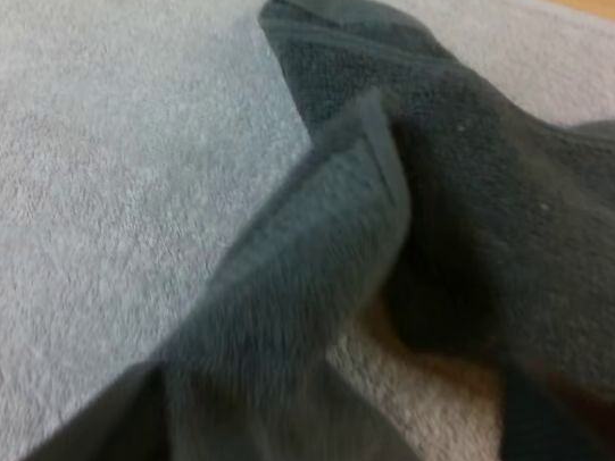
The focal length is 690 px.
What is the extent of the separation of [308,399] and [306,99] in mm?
133

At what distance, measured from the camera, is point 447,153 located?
0.274 metres

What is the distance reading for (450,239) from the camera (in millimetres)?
268

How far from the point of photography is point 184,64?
345mm

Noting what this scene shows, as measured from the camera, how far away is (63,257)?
0.308 meters

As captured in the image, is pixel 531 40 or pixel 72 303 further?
pixel 531 40

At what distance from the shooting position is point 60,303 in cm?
30.1

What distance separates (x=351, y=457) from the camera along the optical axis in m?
0.256

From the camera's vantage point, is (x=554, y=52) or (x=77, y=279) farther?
(x=554, y=52)

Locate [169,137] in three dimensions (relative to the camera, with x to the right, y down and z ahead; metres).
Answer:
(-0.066, -0.044, 0.331)

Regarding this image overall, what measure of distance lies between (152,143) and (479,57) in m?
0.198

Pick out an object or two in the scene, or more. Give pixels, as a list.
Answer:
- towel (300, 268)

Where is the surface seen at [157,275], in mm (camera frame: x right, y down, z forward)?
(-68, 20, 310)

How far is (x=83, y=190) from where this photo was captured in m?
0.318

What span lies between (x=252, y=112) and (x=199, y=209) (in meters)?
0.057

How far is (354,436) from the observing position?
26.0 cm

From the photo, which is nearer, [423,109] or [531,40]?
[423,109]
